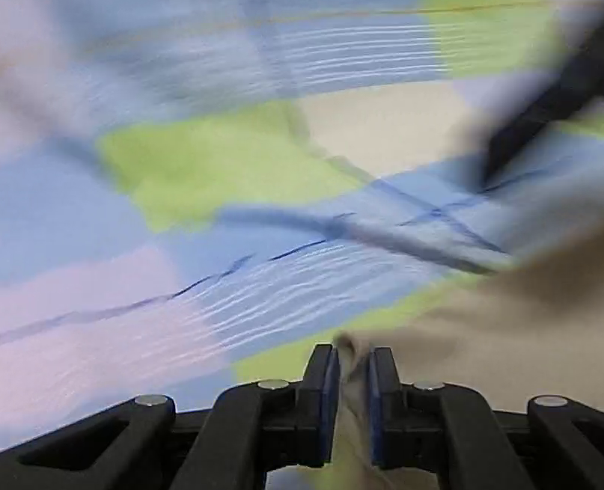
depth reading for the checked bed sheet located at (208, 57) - 44 cm
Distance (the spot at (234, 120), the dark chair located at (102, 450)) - not in the image
